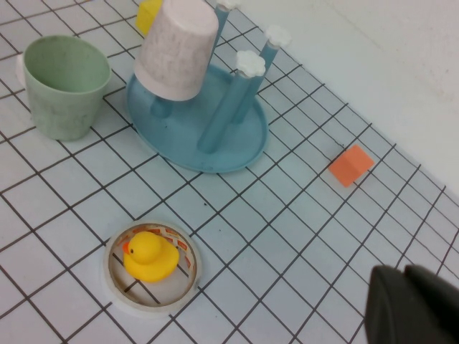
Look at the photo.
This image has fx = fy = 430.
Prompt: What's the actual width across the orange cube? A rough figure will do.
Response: 5 cm

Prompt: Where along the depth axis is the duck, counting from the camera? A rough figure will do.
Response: 38 cm

